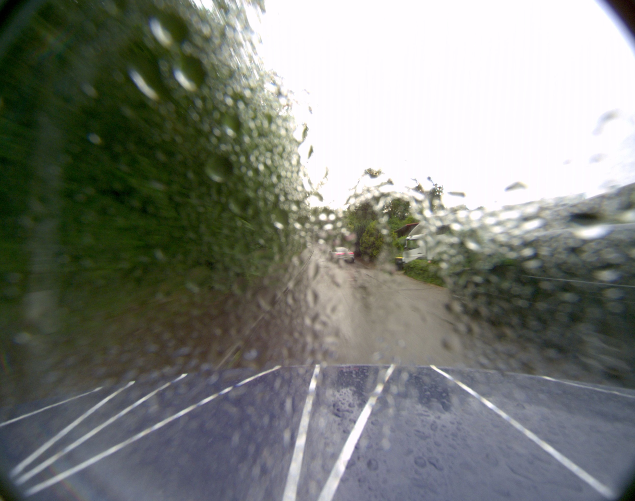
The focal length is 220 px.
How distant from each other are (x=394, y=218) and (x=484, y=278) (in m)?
80.0

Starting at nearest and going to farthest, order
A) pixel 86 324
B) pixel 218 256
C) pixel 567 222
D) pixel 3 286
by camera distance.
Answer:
pixel 3 286
pixel 86 324
pixel 218 256
pixel 567 222

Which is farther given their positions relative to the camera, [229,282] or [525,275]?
[229,282]

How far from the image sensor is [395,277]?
50.0 ft

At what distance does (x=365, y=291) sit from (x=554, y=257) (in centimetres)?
671

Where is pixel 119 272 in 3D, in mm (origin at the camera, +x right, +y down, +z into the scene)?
(-2988, 291, 3340)

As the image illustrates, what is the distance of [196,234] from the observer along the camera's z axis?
18.3ft

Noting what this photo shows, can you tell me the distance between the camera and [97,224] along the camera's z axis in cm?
314

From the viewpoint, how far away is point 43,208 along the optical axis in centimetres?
230

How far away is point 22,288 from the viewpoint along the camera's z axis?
2.29m

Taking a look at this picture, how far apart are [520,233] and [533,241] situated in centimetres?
57

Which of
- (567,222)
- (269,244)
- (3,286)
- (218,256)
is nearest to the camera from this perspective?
(3,286)

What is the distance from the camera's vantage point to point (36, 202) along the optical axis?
2.66 m

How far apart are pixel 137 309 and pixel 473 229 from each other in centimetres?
1385

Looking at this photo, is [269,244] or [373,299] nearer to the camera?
[373,299]

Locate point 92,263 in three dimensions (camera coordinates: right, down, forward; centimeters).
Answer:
(-285, 14, 281)

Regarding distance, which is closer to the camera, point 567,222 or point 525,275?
point 525,275

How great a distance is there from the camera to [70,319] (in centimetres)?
296

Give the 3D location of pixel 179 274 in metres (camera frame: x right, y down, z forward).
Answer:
(-3.05, 0.48, 4.89)

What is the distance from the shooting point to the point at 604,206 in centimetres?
560

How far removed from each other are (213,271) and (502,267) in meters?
6.90

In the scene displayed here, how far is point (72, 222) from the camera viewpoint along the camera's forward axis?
268cm

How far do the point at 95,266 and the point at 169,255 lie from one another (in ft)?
5.33
